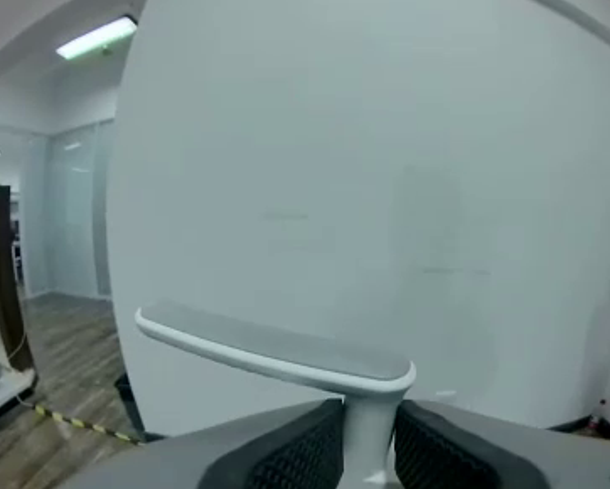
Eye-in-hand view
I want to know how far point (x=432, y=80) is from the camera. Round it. About 28 in
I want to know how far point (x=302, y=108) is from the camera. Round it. About 31 in
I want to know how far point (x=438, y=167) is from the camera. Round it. About 29 in
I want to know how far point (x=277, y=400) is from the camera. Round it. About 34 in
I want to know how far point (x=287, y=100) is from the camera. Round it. About 31 in
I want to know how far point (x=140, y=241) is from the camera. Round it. About 35 in
